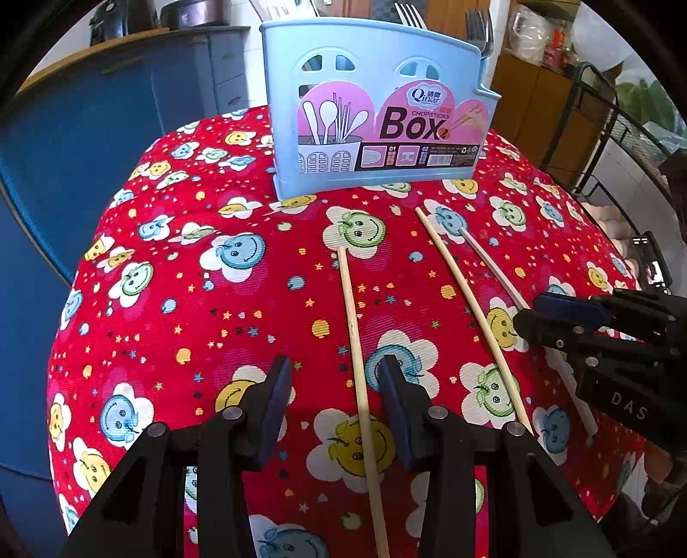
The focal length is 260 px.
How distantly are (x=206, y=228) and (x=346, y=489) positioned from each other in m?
0.191

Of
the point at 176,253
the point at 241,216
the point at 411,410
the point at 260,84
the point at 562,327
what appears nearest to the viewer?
the point at 411,410

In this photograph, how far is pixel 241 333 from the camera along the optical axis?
12.7 cm

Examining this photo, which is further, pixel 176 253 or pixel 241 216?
pixel 241 216

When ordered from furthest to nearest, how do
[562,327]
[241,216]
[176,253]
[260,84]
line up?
[260,84] → [241,216] → [176,253] → [562,327]

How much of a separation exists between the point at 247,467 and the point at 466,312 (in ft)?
0.428

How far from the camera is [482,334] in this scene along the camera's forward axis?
0.426 feet

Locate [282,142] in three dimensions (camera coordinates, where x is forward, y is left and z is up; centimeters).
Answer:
(15.3, 3.7, 10.1)

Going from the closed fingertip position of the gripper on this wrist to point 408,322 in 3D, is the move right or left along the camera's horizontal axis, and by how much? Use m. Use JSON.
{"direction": "right", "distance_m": 0.037}

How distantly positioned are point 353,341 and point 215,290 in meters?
0.079

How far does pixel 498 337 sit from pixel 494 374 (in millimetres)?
23

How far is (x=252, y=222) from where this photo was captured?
0.165 m

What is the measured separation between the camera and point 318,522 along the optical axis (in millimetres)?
79

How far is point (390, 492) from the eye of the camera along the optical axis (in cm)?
8.8

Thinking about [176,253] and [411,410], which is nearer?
[411,410]

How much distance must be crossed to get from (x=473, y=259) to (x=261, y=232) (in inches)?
5.44

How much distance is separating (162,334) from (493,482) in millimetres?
162

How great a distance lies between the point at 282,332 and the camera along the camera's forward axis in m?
0.129

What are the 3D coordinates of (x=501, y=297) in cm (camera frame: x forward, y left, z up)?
(14.5, -10.3, -0.2)

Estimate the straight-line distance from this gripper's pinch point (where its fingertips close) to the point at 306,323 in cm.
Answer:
2.6

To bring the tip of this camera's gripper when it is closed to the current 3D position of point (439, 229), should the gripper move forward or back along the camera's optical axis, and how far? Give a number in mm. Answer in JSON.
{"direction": "forward", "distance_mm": 41}

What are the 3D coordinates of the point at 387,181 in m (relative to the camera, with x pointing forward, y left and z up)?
(0.193, -0.039, 0.088)

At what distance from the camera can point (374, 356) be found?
125mm

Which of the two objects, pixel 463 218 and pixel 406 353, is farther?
pixel 463 218

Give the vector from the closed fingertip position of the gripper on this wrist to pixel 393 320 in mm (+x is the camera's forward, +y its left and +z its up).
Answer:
(5, -29, 21)

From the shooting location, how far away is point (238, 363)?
0.118 m

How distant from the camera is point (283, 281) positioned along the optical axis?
144 millimetres
